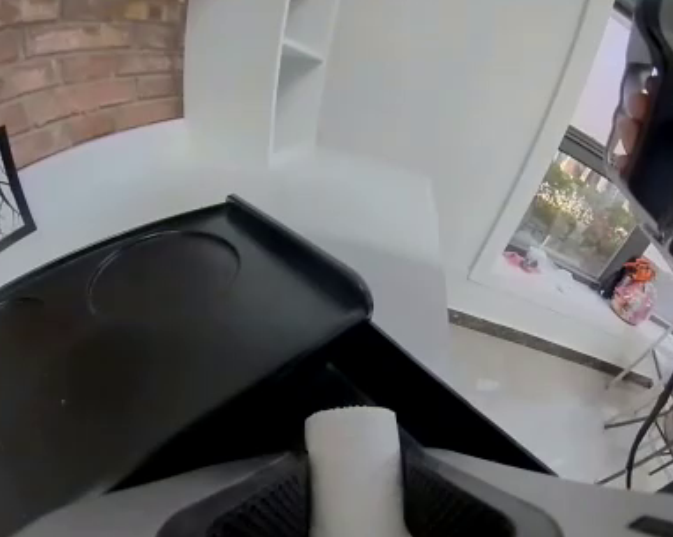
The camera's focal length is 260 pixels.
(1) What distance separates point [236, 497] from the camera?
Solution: 5.8 centimeters or so.
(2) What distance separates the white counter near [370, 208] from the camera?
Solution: 44.8 centimeters or so.
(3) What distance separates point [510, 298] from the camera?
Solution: 114.0 centimeters or so.
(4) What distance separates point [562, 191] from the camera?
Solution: 107.8 centimeters or so.
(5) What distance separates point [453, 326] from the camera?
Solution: 125.5 centimeters or so.
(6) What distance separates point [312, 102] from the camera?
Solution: 77.1 centimeters or so.
